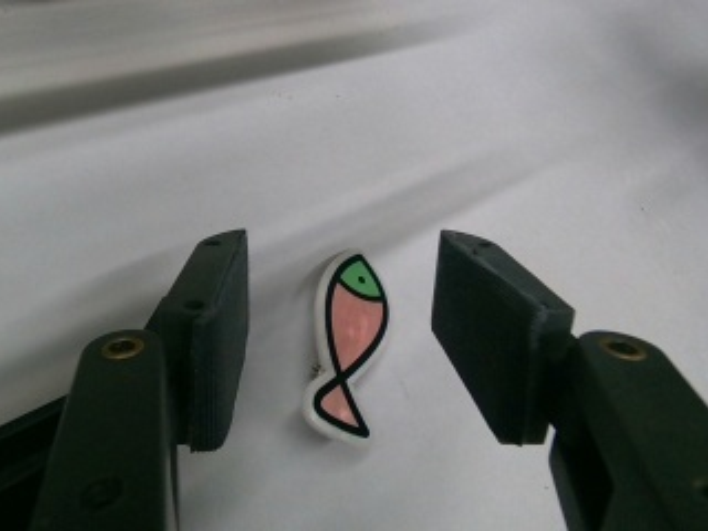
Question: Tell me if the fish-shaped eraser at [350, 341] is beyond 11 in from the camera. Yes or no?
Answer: No

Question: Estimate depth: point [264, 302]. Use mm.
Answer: 127

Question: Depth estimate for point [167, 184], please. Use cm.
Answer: 12.6

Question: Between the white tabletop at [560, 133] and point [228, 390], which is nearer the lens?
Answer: point [228, 390]

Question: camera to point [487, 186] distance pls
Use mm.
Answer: 187

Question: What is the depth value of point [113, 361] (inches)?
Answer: 2.5

